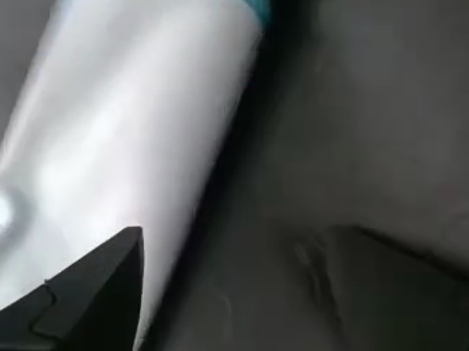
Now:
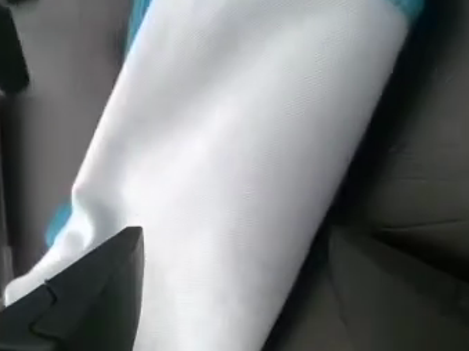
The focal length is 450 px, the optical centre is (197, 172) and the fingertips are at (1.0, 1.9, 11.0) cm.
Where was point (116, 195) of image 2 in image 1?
[35, 180]
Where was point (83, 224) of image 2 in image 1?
[2, 212]
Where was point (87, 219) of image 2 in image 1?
[7, 206]
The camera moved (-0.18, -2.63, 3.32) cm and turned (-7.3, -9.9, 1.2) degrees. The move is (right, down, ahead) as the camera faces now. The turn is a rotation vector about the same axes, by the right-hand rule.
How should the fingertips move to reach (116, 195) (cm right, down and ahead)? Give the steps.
In image 1: (35, 180)
Lens distortion: small
Corrected for the turn = (35, 180) rotated by (7.3, 9.9, -1.2) degrees = (118, 126)
Disparity in y = 126 - 195 = -69 px
Pixels from centre = 126 - 172 = -46 px
Depth = (focal length × move down - pixels from centre × move ahead) / disparity = (450 × (-2.63) - (-46) × 3.32) / (-69) = (-1183.5 - (-152.72)) / (-69) = -1030.78 / (-69) = 14.9 cm
Right of the camera = (x - centre x) × depth / focal length = (116 - 197) × 14.9 / 450 = -2.7 cm
Down from the camera = (y - centre y) × depth / focal length = (195 - 172) × 14.9 / 450 = 0.8 cm
Offset = (right, down, depth) - fingertips = (-2.7, 0.8, 14.9) - (1.0, 1.9, 11.0) = (-3.7, -1.1, 3.9) cm
Would closing now pinch that exact spot? no
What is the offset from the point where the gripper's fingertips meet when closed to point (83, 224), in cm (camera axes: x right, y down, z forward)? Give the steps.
In image 1: (2, 212)
Lens distortion: small
Corrected for the turn = (2, 212) rotated by (7.3, 9.9, -1.2) degrees = (90, 157)
Disparity in y = 157 - 224 = -67 px
Pixels from centre = 157 - 172 = -15 px
Depth = (focal length × move down - pixels from centre × move ahead) / disparity = (450 × (-2.63) - (-15) × 3.32) / (-67) = (-1183.5 - (-49.8)) / (-67) = -1133.7 / (-67) = 16.9 cm
Right of the camera = (x - centre x) × depth / focal length = (83 - 197) × 16.9 / 450 = -4.3 cm
Down from the camera = (y - centre y) × depth / focal length = (224 - 172) × 16.9 / 450 = 2.0 cm
Offset = (right, down, depth) - fingertips = (-4.3, 2.0, 16.9) - (1.0, 1.9, 11.0) = (-5.3, 0.1, 5.9) cm
Would closing now pinch that exact spot? no
